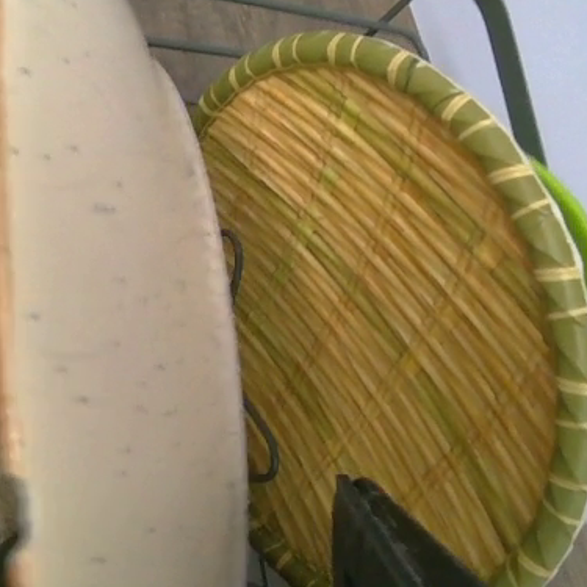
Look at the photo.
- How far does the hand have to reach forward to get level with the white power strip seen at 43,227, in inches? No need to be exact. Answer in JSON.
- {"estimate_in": null}
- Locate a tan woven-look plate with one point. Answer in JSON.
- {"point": [388, 295]}
